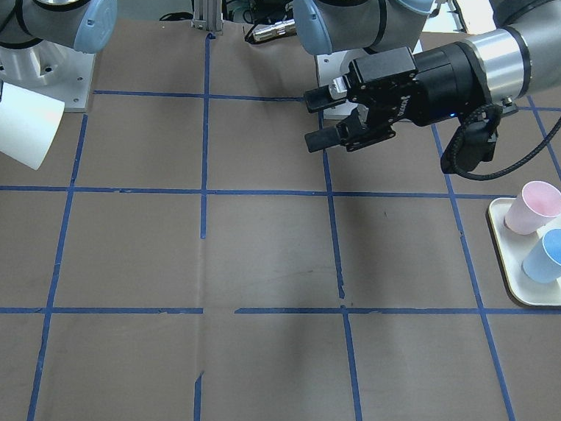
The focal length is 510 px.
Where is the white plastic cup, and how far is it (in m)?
(23, 124), 0.511 m
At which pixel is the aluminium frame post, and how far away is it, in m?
(208, 15), 1.162 m
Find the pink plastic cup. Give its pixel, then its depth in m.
(537, 203), 0.939 m
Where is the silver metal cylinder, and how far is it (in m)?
(281, 29), 1.176 m
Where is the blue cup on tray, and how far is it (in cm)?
(559, 252), 89.4 cm
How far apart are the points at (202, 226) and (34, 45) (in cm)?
49.5
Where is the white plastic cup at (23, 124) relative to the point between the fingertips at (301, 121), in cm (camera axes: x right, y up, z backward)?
-28.1, -0.9, 3.0
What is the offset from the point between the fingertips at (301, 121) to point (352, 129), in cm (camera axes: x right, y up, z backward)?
5.9, -0.3, -2.7
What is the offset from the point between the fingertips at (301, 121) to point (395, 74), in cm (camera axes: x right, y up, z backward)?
8.0, 2.9, 6.6
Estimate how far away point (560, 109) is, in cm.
112.6
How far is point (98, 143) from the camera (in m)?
1.02
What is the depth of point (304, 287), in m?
0.88
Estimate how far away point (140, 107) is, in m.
1.06
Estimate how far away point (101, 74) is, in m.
1.10
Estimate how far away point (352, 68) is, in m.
0.47
